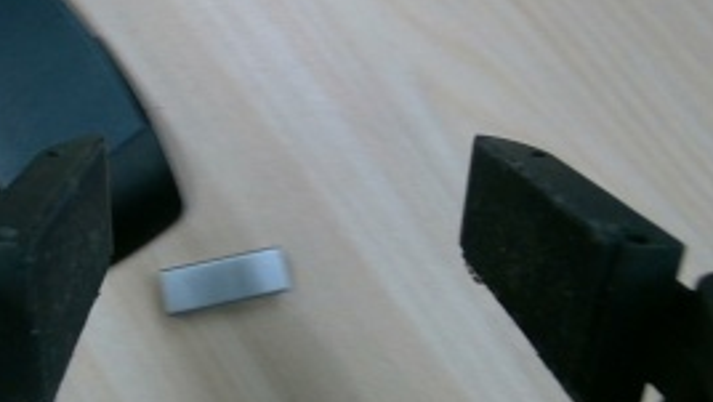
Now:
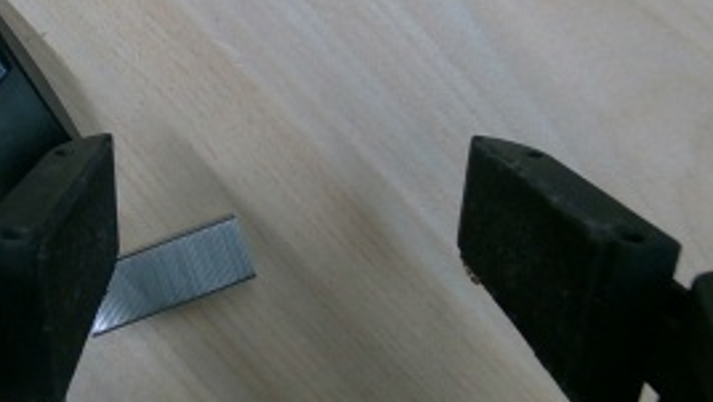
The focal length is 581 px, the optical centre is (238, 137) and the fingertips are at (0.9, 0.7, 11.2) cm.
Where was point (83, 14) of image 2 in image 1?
[190, 99]
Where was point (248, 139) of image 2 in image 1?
[289, 200]
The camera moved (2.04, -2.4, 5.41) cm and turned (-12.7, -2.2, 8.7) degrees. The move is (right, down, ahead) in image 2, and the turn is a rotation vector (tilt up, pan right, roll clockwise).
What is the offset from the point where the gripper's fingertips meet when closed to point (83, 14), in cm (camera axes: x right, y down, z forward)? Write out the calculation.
Match in image 1: (190, 99)
Lens distortion: small
Without the rotation = (190, 99) rotated by (12.7, 2.2, -8.7) degrees = (196, -27)
Disparity in x = 196 - 83 = 113 px
Pixels from centre = 196 - 238 = -42 px
Depth = (focal length * move right - pixels from centre * move ahead) / disparity = (581 * 2.04 - (-42) * 5.41) / 113 = (1185.24 - (-227.22)) / 113 = 1412.46 / 113 = 12.5 cm
Right of the camera = (x - centre x) * depth / focal length = (83 - 238) * 12.5 / 581 = -3.3 cm
Down from the camera = (y - centre y) * depth / focal length = (14 - 137) * 12.5 / 581 = -2.6 cm
From the fingertips = (right, down, depth) - fingertips = (-3.3, -2.6, 12.5) - (0.9, 0.7, 11.2) = (-4.2, -3.3, 1.3) cm
Between the fingers? no
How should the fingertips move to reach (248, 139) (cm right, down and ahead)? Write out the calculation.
Match in image 1: (289, 200)
Lens distortion: small
Without the rotation = (289, 200) rotated by (12.7, 2.2, -8.7) degrees = (311, 61)
Disparity in y = 61 - 139 = -78 px
Pixels from centre = 61 - 137 = -76 px
Depth = (focal length * move down - pixels from centre * move ahead) / disparity = (581 * (-2.4) - (-76) * 5.41) / (-78) = (-1394.4 - (-411.16)) / (-78) = -983.24 / (-78) = 12.6 cm
Right of the camera = (x - centre x) * depth / focal length = (248 - 238) * 12.6 / 581 = 0.2 cm
Down from the camera = (y - centre y) * depth / focal length = (139 - 137) * 12.6 / 581 = 0.0 cm
From the fingertips = (right, down, depth) - fingertips = (0.2, 0.0, 12.6) - (0.9, 0.7, 11.2) = (-0.7, -0.7, 1.4) cm
Between the fingers? maybe
